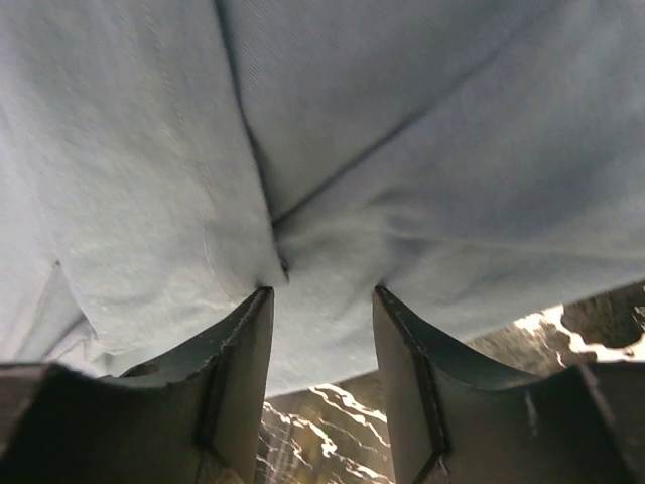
In this picture, how far from the camera is the cloth at x=403, y=131? (Unit: meters) Reply in plain English.
The cloth at x=403, y=131 has a depth from the camera of 0.105 m.
In this picture, how far from the camera is the spot at pixel x=180, y=303? (Unit: meters) Reply in plain English.
The spot at pixel x=180, y=303 has a depth from the camera of 0.153 m.
In this picture, how far from the camera is the spot at pixel x=369, y=191? (Unit: meters) Reply in plain English.
The spot at pixel x=369, y=191 has a depth from the camera of 0.117 m.
In this picture, how far from the camera is the spot at pixel x=360, y=328? (Unit: meters) Reply in plain English.
The spot at pixel x=360, y=328 has a depth from the camera of 0.164 m.
In this picture, how far from the camera is the spot at pixel x=246, y=318? (Unit: meters) Reply in plain English.
The spot at pixel x=246, y=318 has a depth from the camera of 0.112 m.
In this picture, how far from the camera is the spot at pixel x=14, y=255? (Unit: meters) Reply in plain English.
The spot at pixel x=14, y=255 has a depth from the camera of 0.202 m.
